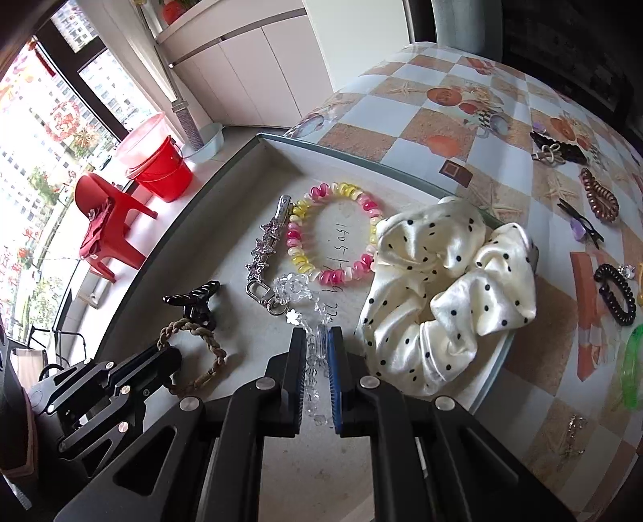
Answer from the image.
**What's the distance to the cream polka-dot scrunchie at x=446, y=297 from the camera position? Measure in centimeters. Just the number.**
8.9

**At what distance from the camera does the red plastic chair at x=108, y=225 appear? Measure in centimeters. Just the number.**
87.7

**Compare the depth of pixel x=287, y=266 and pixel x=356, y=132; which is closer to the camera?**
pixel x=287, y=266

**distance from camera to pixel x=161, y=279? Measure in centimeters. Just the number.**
16.4

